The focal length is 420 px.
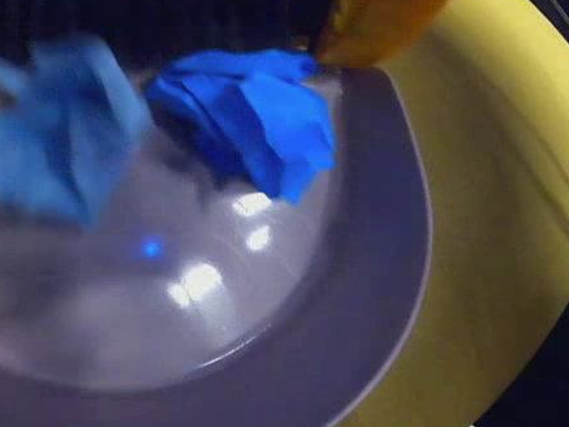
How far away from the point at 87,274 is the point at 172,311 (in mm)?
35

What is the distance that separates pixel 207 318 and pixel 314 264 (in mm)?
49

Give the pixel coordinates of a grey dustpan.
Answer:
[99, 404]

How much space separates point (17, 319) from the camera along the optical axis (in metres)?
0.120

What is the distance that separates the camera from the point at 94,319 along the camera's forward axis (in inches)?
5.17

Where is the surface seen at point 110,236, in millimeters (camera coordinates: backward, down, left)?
(-142, 9, 62)

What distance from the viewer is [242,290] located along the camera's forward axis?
0.514 feet

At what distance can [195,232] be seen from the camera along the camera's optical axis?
0.510ft

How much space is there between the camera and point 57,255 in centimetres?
13.2

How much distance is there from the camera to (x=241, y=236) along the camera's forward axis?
0.531 ft

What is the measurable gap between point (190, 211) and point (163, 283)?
3.2 cm

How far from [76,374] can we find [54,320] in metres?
0.023

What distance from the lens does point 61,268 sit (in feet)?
0.432

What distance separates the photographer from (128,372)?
13.0 cm

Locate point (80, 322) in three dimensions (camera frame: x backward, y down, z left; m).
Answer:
(-0.129, 0.043, 0.070)
